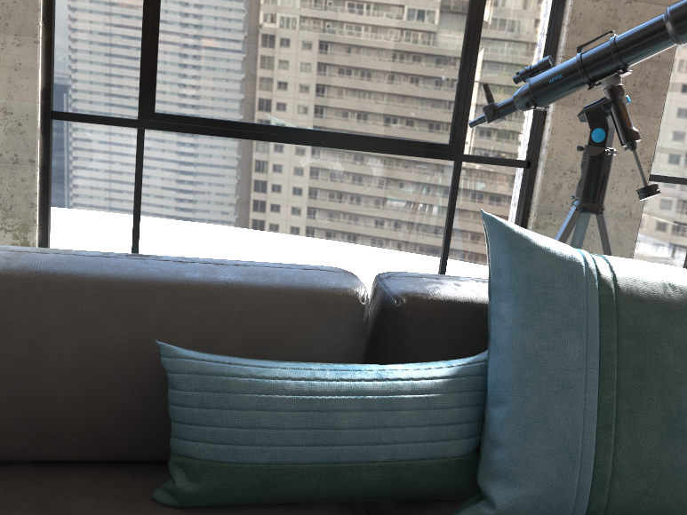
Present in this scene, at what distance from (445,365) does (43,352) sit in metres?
0.63

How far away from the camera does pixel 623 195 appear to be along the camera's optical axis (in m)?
3.08

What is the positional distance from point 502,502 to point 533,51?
2.18 m

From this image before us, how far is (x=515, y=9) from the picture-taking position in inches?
114

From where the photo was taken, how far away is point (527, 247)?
1.28 metres

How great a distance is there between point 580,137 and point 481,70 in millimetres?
460

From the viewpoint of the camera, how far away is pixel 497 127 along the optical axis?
9.78 feet

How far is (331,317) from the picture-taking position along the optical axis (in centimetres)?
132

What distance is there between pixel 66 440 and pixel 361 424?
47 centimetres

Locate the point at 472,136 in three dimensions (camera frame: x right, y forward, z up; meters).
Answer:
(0.48, 2.97, 0.46)

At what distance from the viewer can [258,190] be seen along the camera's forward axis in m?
2.85

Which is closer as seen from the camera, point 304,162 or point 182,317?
point 182,317

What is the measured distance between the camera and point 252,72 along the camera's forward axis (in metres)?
2.75

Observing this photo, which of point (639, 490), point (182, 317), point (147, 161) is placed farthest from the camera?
point (147, 161)

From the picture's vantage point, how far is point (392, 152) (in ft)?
9.55

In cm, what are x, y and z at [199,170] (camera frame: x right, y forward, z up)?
(-50, 279, 31)

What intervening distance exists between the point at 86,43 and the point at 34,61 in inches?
7.1

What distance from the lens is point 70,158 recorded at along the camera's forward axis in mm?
2695

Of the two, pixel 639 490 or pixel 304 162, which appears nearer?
pixel 639 490

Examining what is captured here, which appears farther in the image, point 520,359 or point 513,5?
point 513,5

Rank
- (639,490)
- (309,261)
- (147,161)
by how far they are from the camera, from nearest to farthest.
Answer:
(639,490), (147,161), (309,261)

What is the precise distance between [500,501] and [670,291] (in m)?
0.44

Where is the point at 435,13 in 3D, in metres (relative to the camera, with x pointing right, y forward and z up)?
(0.33, 2.84, 0.87)
